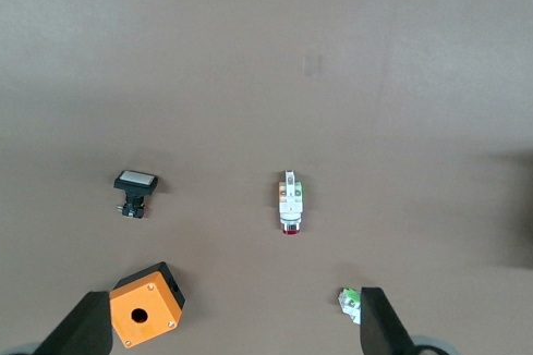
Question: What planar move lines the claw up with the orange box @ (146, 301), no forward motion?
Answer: 14.4 cm to the left, 18.0 cm down

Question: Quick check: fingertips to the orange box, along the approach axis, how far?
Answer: 36.6 cm

